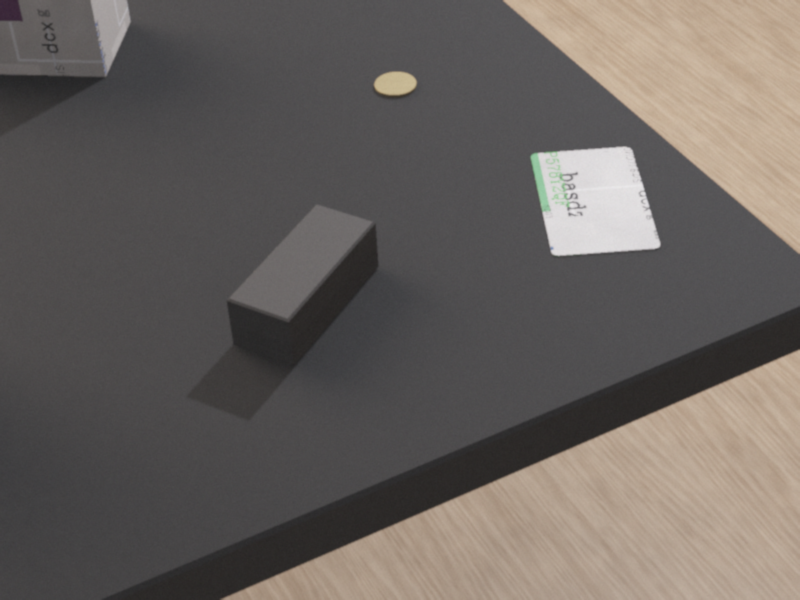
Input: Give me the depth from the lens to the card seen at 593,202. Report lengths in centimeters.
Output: 79.7
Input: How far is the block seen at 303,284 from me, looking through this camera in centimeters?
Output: 71.3
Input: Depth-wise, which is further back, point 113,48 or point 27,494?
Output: point 113,48
